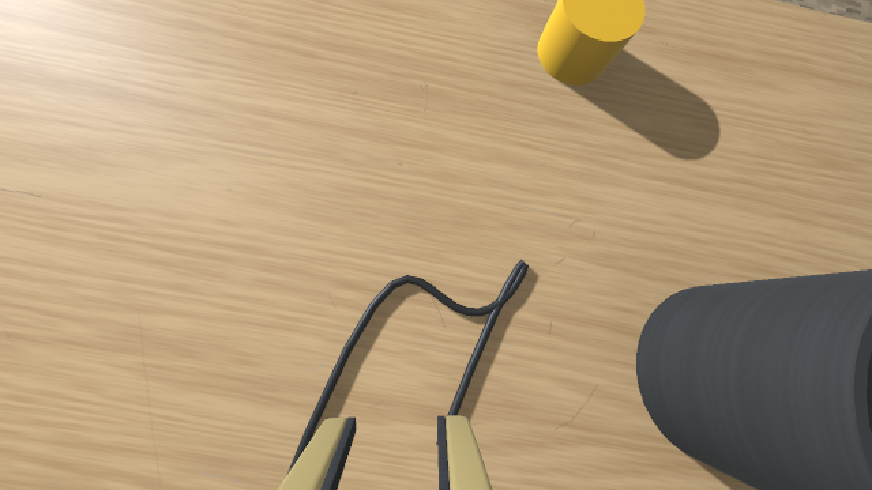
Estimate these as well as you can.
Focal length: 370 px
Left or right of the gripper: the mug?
Right.
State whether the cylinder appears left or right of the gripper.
Right.
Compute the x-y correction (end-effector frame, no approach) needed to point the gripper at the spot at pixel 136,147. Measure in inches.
Left: 4.4 in, up: 3.3 in.
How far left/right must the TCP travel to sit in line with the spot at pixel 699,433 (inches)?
Right: 3.9 in.
